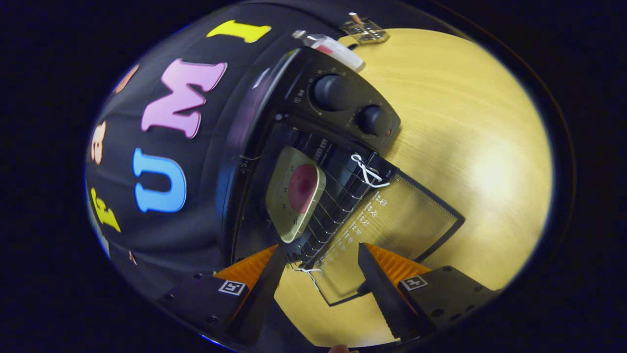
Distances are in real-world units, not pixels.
Operator: Checking: how far is the point at column 400, row 198 from the point at column 297, row 248?
Robot: Taking depth into account, the point at column 400, row 198 and the point at column 297, row 248 are 21.8 cm apart.
Operator: Point to a black toaster oven, then give the depth in cm. If it isn't there, say "missing".
Robot: column 294, row 97, 10.7 cm
Operator: Determine the distance from the point at column 203, row 171 to the pale green plate at pixel column 289, row 215. If it isn't there, say "missing".
Robot: Measured in 3D, the distance from the point at column 203, row 171 to the pale green plate at pixel column 289, row 215 is 56.4 cm.
Operator: What is the depth value of the point at column 198, row 134?
Robot: The point at column 198, row 134 is at a depth of 47.9 cm.
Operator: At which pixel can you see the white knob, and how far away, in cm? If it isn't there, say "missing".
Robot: missing
